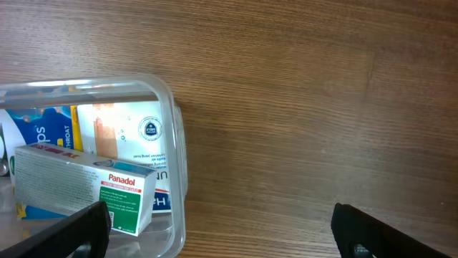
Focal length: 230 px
[request] How far to go forward till I'm level with the Panadol box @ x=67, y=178? (Unit: cm)
[reply] approx. 7.9cm
[request] Gripper needs to go left or right to reach the Panadol box?
[reply] left
[request] From the fingertips, how would one move along the gripper's axes to arrive at the container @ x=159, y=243? (Unit: cm)
[reply] left: 5.1cm, down: 8.2cm, forward: 5.2cm
